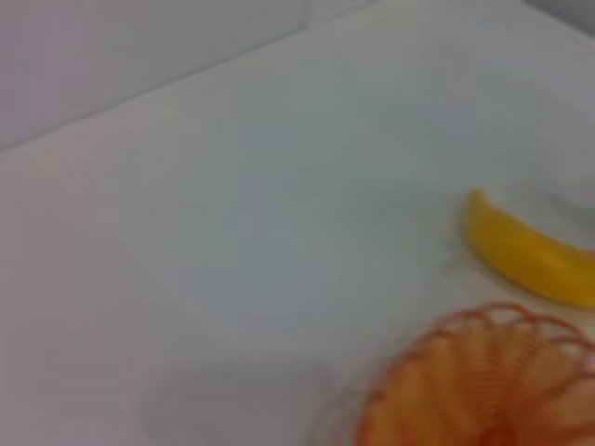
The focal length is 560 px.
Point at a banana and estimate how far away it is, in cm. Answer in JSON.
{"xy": [550, 268], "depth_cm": 42.4}
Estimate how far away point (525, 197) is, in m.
0.523
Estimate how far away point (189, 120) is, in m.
0.514
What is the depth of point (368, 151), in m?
0.530
